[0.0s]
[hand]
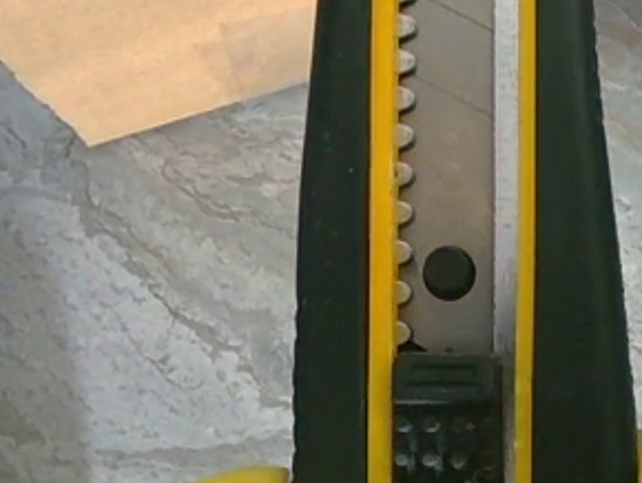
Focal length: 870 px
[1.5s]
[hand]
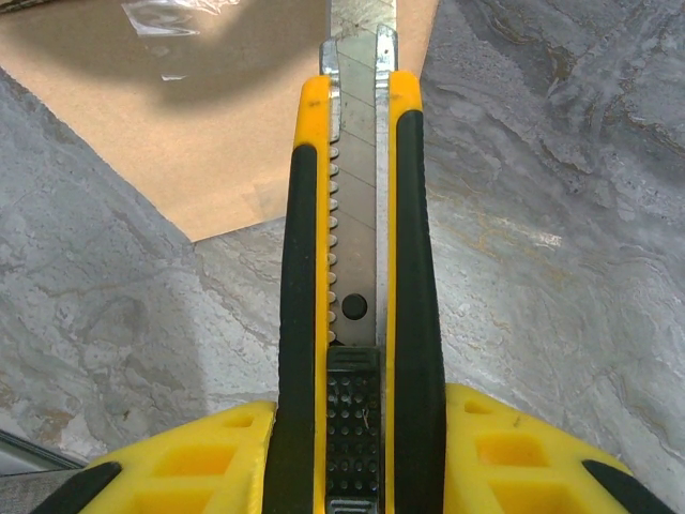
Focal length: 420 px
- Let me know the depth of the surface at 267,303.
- 0.247 m
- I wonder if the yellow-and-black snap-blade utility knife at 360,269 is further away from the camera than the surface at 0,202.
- no
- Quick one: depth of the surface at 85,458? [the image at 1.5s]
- 0.219 m
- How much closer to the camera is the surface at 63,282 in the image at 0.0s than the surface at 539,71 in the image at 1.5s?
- 0.051 m
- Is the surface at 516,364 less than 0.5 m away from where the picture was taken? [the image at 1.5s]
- yes
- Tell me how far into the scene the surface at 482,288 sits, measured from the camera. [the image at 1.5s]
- 0.255 m
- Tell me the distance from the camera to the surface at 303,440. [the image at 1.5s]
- 0.074 m
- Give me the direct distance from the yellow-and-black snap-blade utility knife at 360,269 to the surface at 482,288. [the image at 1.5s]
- 0.187 m
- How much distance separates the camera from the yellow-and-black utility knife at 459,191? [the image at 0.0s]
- 0.089 m
